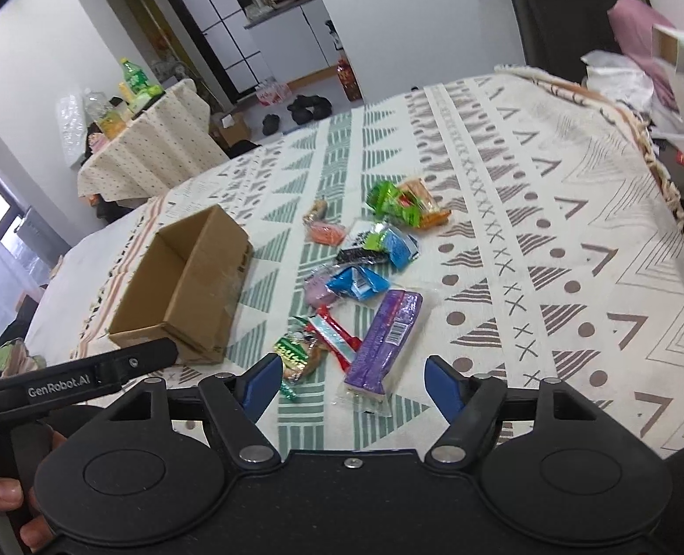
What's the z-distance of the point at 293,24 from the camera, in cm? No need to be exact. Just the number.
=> 206
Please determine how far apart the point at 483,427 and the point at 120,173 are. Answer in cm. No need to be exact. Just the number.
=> 125
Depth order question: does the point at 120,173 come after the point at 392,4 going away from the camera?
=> No
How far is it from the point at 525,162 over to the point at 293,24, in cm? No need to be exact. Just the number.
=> 263
